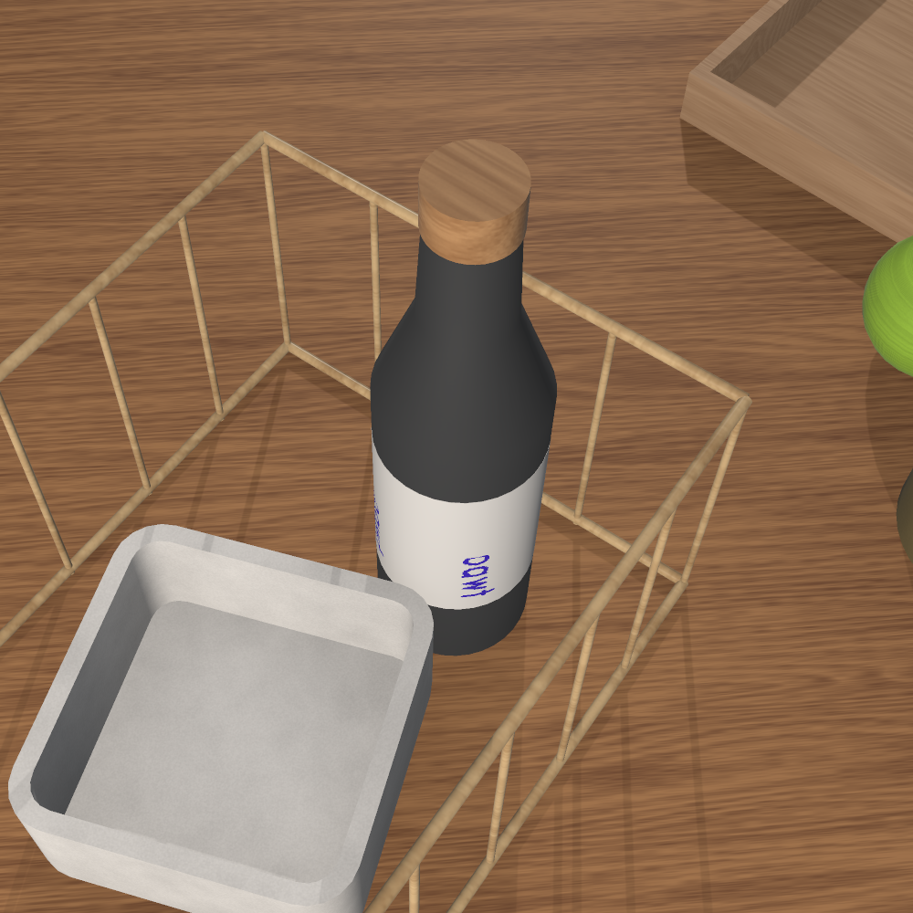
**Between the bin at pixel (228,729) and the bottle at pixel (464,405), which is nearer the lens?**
bottle

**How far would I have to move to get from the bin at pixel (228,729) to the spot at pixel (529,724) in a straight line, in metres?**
0.114

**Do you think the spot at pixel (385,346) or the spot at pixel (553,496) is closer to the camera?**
spot at pixel (385,346)

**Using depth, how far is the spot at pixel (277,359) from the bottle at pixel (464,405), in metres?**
0.218

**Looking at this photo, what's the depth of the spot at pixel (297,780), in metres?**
0.519

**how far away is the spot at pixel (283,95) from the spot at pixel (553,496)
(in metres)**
0.270

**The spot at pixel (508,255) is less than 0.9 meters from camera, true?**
Yes.

